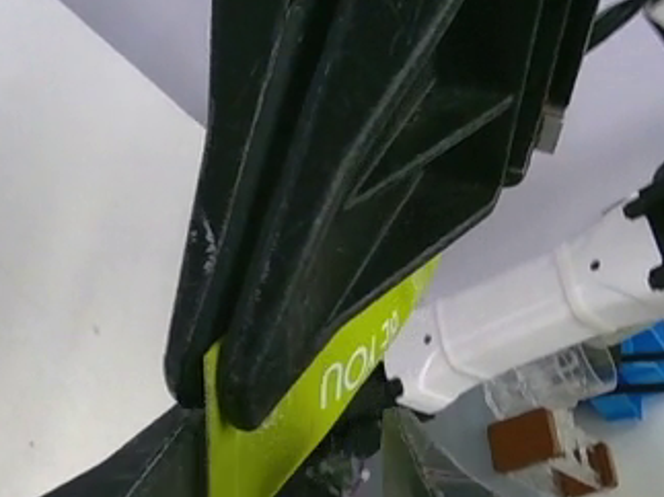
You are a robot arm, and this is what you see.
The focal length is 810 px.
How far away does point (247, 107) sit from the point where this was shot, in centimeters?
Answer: 12.4 cm.
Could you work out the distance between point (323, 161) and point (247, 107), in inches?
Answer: 0.6 in.
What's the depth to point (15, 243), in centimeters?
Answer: 53.9 cm.
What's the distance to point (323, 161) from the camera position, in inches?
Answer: 4.7 in.
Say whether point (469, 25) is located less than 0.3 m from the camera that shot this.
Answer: Yes.
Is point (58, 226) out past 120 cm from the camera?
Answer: No.
